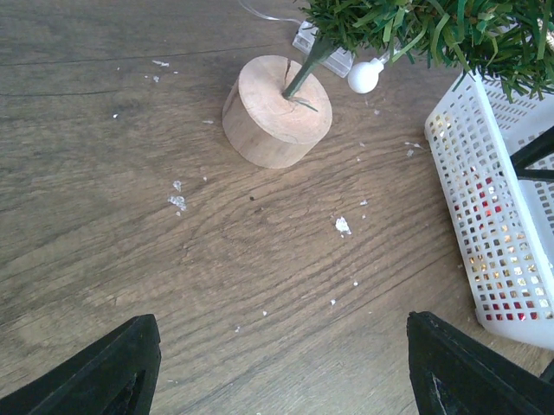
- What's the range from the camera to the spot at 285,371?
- about 27.1 cm
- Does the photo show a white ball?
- yep
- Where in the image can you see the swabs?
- I can't tell, because I don't see any swabs.
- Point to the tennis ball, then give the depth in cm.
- I don't see a tennis ball.
